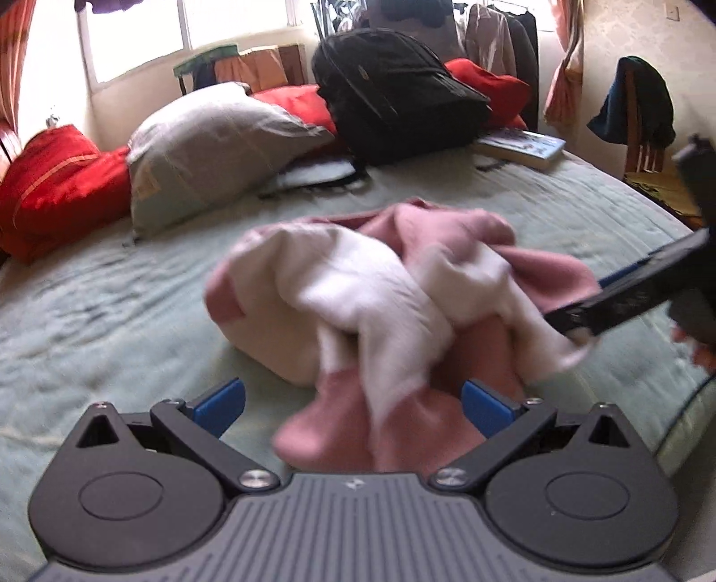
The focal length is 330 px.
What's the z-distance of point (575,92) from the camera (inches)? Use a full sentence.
From the viewpoint of this photo, point (575,92) is 55.1 inches away.
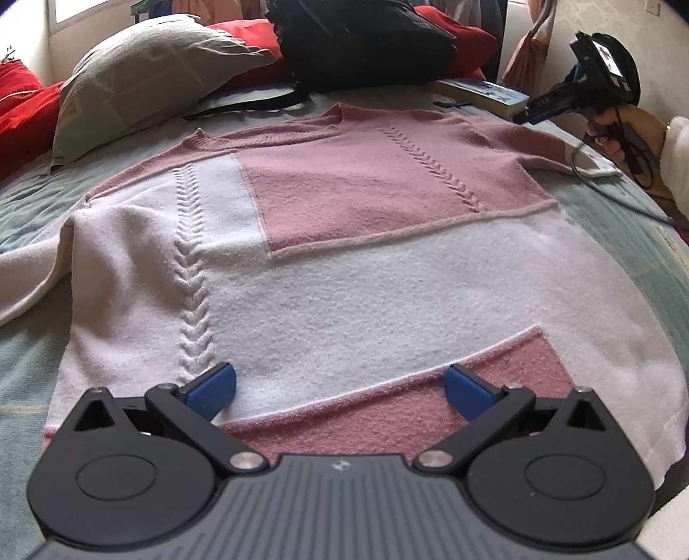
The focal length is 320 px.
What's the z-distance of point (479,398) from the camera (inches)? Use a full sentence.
From the viewpoint of this photo, point (479,398) is 4.2 inches away.
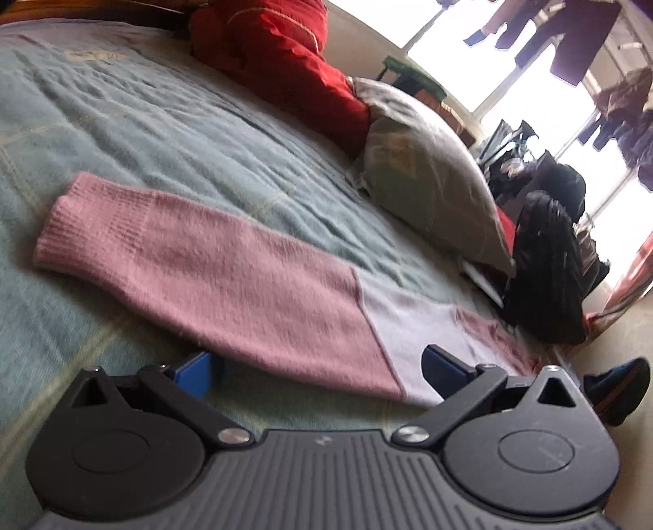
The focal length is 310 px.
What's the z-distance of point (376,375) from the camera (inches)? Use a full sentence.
From the viewpoint of this photo, point (376,375) is 7.4 inches away.
